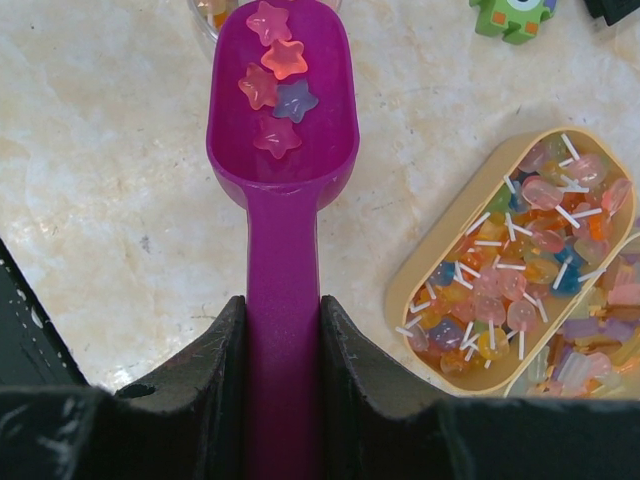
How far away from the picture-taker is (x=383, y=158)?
308mm

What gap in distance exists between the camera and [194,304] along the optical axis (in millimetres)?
295

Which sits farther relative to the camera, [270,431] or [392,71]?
[392,71]

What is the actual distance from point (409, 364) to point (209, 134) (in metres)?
0.24

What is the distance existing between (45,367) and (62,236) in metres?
0.09

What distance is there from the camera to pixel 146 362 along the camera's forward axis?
0.963 feet

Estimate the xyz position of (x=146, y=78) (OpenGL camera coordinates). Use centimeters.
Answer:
(-11.0, 10.2, -26.8)

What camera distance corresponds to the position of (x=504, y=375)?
30.7 centimetres

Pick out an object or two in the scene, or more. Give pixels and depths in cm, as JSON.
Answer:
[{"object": "magenta scoop", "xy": [283, 260], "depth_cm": 13.2}]

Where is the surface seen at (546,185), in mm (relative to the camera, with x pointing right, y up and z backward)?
(142, 34, -278)

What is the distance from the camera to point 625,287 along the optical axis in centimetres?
33.2

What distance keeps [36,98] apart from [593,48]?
38.8 cm

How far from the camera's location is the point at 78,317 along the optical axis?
0.28 meters

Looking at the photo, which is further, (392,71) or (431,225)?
(431,225)

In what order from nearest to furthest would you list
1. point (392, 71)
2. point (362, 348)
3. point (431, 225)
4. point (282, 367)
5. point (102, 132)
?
point (362, 348), point (282, 367), point (102, 132), point (392, 71), point (431, 225)

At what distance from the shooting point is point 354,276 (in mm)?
317

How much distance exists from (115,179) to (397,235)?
7.76 inches

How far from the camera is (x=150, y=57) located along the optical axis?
10.49 inches
